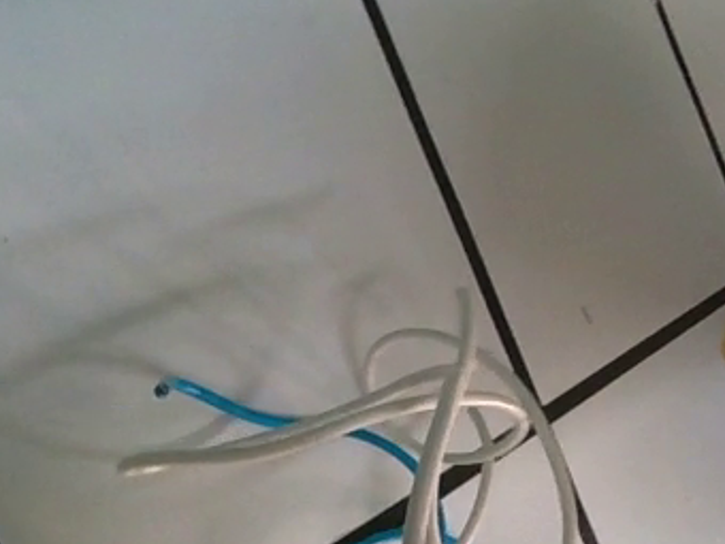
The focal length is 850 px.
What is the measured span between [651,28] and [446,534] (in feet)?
0.48

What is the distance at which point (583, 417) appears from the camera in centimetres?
17.3

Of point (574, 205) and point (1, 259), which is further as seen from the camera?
point (574, 205)

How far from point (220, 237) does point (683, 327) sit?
0.395 feet

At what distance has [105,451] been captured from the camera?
11.7cm

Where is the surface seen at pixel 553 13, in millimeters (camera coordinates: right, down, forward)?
(45, -60, 199)

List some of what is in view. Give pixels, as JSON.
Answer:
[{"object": "white wire", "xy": [438, 455]}, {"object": "blue wire", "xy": [246, 410]}]

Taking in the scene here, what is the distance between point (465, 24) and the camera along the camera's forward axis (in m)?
0.18

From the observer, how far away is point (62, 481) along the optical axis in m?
0.11

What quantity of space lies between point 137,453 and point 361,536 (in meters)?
0.04

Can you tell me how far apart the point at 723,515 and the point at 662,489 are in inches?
0.89

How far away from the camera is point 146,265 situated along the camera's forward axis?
0.13 meters

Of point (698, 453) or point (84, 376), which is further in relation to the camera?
point (698, 453)

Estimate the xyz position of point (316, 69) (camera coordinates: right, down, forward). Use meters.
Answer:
(-0.008, -0.037, 0.155)

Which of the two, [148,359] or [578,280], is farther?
[578,280]

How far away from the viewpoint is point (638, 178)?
0.667 feet

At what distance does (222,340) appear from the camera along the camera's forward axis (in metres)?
0.13

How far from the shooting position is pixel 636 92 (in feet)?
0.69
